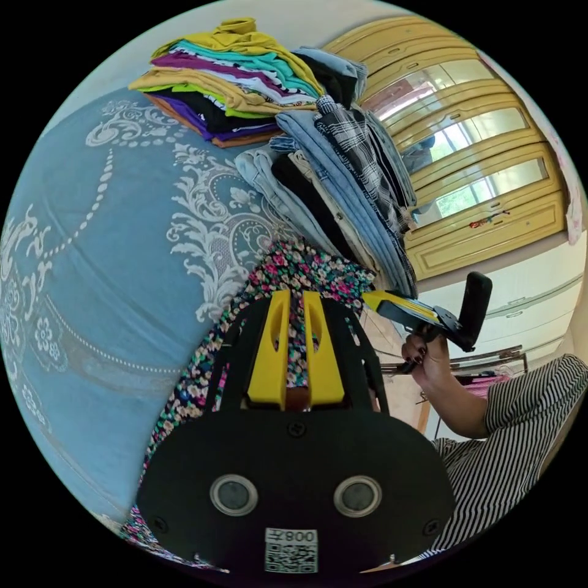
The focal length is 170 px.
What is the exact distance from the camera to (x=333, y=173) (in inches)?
7.17

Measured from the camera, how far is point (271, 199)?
0.242 meters

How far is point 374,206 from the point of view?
20.4 cm

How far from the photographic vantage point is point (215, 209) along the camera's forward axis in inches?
8.07

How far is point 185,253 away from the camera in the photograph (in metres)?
0.173

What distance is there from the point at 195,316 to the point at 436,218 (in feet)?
4.511

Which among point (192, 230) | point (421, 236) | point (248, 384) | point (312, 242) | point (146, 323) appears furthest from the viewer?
point (421, 236)

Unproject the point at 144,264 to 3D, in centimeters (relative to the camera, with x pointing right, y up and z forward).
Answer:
(-16.6, 3.9, 14.1)

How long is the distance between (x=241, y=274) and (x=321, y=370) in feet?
0.578

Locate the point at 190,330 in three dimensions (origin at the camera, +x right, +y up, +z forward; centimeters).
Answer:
(-11.4, -3.2, 16.3)

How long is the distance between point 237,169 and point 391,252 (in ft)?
0.925

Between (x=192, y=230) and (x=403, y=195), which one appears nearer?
(x=192, y=230)

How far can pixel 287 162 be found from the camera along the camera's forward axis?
0.204 meters

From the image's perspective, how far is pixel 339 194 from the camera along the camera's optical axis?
0.685ft

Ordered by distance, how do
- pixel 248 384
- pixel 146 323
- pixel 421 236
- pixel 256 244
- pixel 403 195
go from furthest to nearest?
pixel 421 236 > pixel 403 195 > pixel 256 244 > pixel 146 323 > pixel 248 384

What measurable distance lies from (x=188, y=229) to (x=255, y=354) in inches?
7.48

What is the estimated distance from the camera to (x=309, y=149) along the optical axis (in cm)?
16.5

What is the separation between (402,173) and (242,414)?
2.272 feet

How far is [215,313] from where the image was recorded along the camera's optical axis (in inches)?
7.25

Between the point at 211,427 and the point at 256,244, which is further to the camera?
the point at 256,244

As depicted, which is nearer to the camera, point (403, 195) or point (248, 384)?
point (248, 384)

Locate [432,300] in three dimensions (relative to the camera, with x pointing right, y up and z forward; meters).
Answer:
(1.214, 0.002, 1.257)

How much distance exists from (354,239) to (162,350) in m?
0.304
